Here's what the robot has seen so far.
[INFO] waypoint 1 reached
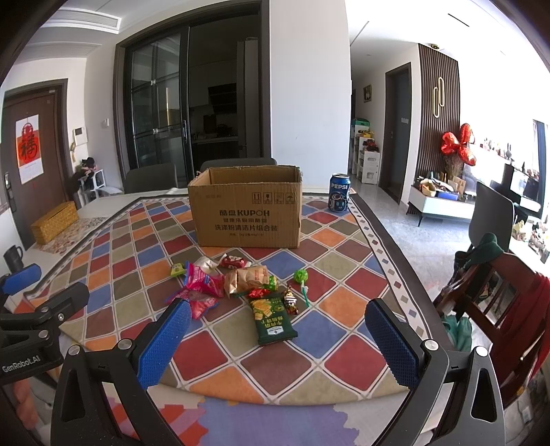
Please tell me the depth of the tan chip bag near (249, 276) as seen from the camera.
Approx. 32.6 cm
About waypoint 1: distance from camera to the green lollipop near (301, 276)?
Approx. 35.5 cm
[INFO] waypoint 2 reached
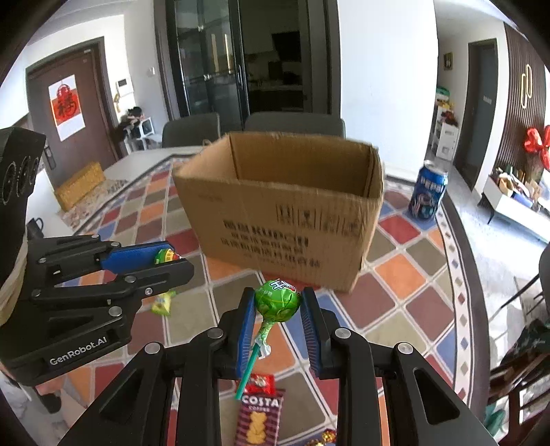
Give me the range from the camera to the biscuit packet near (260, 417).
Approx. 15.3 cm
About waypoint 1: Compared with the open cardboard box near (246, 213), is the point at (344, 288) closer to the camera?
Yes
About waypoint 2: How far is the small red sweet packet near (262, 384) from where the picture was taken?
Approx. 17.3 cm
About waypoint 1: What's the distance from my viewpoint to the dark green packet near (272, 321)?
Approx. 27.2 cm
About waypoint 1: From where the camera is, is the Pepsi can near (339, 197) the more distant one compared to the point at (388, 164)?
No
